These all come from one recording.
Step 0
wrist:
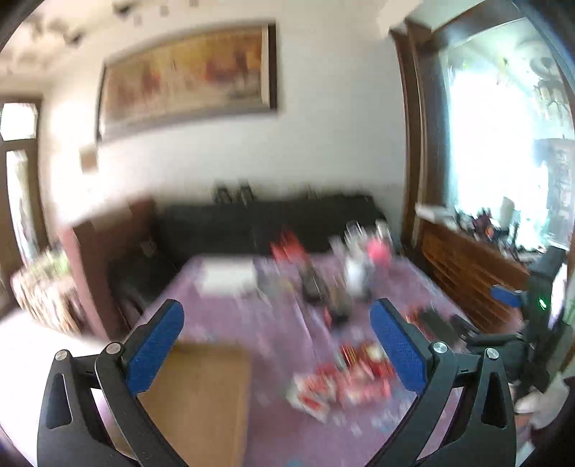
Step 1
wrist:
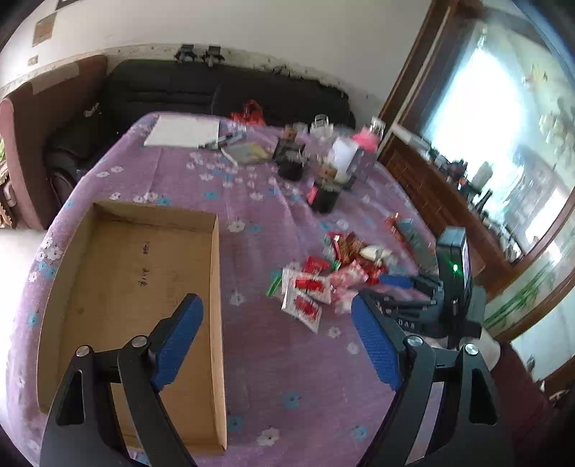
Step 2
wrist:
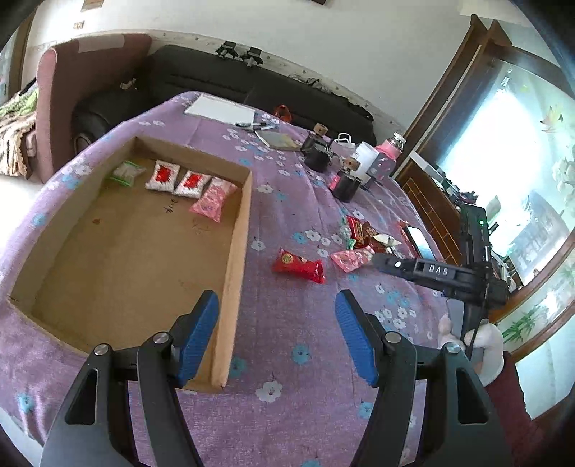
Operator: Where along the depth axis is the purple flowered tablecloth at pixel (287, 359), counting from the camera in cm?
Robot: 18.0 cm.
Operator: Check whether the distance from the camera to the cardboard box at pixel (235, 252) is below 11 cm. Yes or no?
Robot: No.
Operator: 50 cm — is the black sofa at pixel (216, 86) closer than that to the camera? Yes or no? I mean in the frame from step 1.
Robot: No.
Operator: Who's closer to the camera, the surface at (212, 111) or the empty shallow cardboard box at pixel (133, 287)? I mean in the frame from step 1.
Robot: The empty shallow cardboard box at pixel (133, 287).
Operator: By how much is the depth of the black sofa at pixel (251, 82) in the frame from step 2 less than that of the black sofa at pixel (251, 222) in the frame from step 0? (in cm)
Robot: 44.6 cm.
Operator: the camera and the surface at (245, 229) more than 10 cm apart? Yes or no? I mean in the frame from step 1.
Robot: Yes.
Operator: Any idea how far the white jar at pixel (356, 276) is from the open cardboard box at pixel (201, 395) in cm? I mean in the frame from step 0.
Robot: 49.8 cm.
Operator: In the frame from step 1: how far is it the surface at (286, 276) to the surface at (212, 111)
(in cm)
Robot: 127.3 cm.
